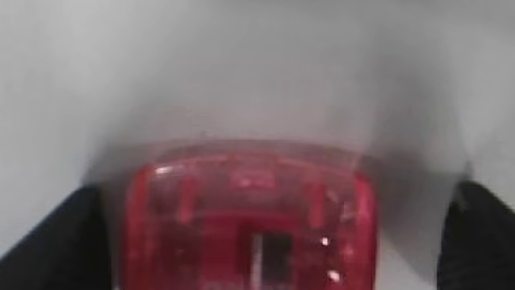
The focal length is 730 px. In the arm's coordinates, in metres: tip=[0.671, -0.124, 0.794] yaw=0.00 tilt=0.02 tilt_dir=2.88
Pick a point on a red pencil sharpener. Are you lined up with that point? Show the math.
Red pencil sharpener: at (249, 242)
Going straight down, the gripper lands at: (270, 206)
Offset right in the image ≈ -0.003 m
Offset up in the image ≈ 0.007 m, ignoring height (the point only appears below the landing spot because of the viewpoint)
Image right, in the arm's axes = (cos(yaw), sin(yaw)) = (cos(0.00), sin(0.00)) = (1.000, 0.000)
Image up, in the arm's axes = (-sin(yaw), cos(yaw)) = (0.000, 1.000)
Move = offset right * image right + offset up * image up = -0.003 * (1.000, 0.000) + 0.007 * (0.000, 1.000) = (-0.003, 0.007) m
New position = tip + move = (0.671, -0.124) + (-0.003, 0.007) = (0.668, -0.117) m
Distance to move = sqrt((-0.003)^2 + 0.007^2) = 0.008 m
Lined up (within 0.02 m)? 0.008 < 0.02, so yes
